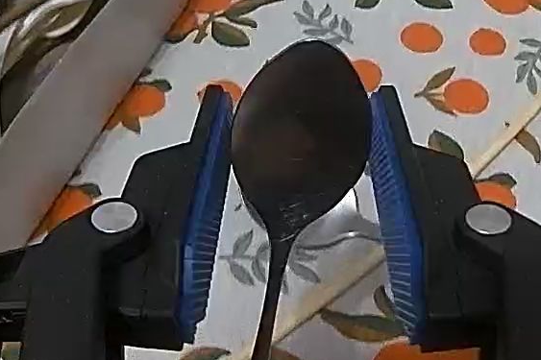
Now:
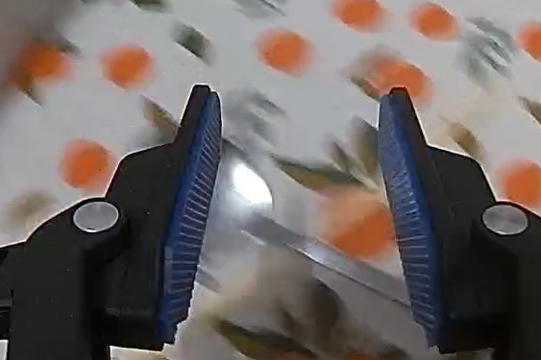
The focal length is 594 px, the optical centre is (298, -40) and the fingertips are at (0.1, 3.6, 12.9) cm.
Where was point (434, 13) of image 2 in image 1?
[487, 35]
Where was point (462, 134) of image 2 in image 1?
[525, 137]
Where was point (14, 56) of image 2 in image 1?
[116, 97]
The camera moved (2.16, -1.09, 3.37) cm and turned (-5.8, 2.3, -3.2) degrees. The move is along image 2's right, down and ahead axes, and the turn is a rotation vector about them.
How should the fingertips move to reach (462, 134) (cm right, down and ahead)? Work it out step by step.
Match in image 1: (525, 137)
Lens distortion: too large to triangulate
Depth ≈ 22.6 cm
Right of the camera ≈ 6.6 cm
Down from the camera ≈ 7.0 cm
From the fingertips = (right, down, depth) − fingertips = (6.6, 7.0, 22.6) − (0.1, 3.6, 12.9) = (6.5, 3.4, 9.7) cm
If I closed now, would that point be between the fingertips? no
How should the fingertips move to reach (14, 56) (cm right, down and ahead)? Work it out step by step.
Match in image 1: (116, 97)
Lens distortion: too large to triangulate
Depth ≈ 23.3 cm
Right of the camera ≈ -12.3 cm
Down from the camera ≈ 4.1 cm
From the fingertips = (right, down, depth) − fingertips = (-12.3, 4.1, 23.3) − (0.1, 3.6, 12.9) = (-12.4, 0.5, 10.4) cm
If I closed now, would that point be between the fingertips? no
